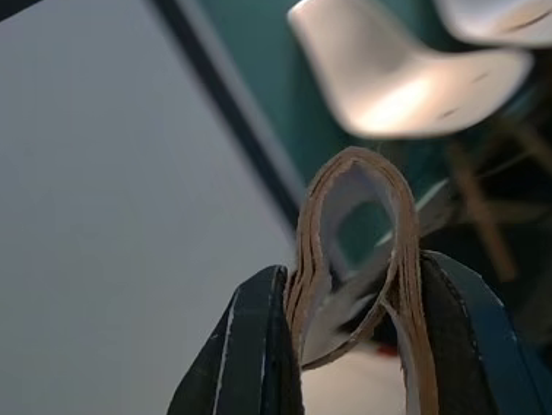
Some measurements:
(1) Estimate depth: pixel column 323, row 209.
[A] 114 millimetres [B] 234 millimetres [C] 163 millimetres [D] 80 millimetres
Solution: A
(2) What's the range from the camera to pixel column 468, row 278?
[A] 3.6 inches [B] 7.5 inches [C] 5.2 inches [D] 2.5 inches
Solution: A
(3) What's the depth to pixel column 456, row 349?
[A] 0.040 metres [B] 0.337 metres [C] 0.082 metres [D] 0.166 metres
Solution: C
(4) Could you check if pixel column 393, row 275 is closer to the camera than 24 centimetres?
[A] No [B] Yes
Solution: B
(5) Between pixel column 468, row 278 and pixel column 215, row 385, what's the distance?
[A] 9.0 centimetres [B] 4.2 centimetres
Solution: B
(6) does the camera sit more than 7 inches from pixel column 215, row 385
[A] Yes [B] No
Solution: B
